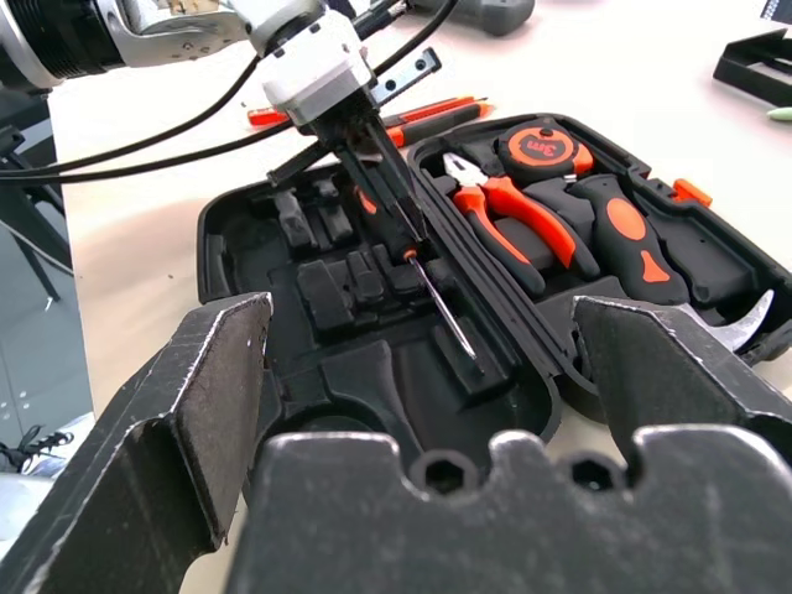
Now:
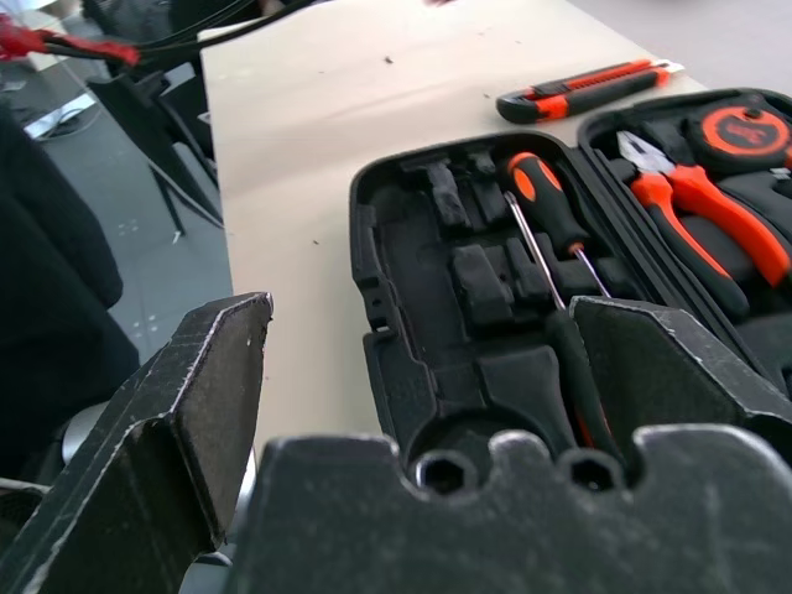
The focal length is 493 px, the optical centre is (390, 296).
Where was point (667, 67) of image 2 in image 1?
[487, 100]
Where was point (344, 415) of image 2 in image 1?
hidden
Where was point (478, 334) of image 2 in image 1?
[324, 340]
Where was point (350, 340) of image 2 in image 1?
hidden
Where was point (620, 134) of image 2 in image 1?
[445, 155]
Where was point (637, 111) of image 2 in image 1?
[457, 136]
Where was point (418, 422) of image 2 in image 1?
[265, 424]
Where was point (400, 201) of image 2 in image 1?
[251, 229]
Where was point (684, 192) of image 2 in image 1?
[496, 198]
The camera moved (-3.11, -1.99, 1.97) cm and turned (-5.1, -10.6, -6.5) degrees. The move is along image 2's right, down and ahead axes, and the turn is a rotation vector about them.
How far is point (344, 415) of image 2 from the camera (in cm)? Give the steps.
Same point in image 1: hidden, so can't triangulate
Estimated depth ≈ 23.8 cm
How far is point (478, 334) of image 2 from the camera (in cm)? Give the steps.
Same point in image 1: (324, 340)
Lens distortion: small
With the camera's turn undone = (324, 340) rotated by (5.1, 10.6, 6.5) degrees = (414, 293)
Parallax in x = 414 - 478 = -64 px
Pixels from centre = 414 - 390 = 24 px
Depth = (focal length · move right - pixels from centre · move ahead) / parallax = (493 · (-3.11) - 24 · 1.97) / (-64) = (-1533.23 - 47.28) / (-64) = -1580.51 / (-64) = 24.7 cm
